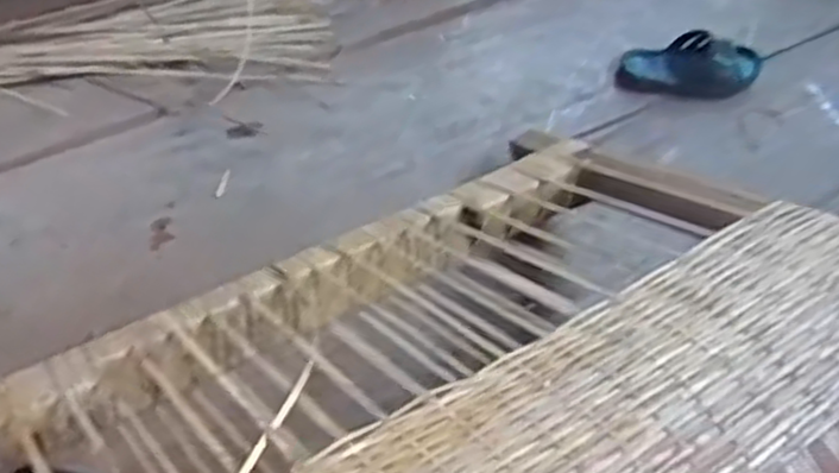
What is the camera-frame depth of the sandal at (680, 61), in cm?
154.3
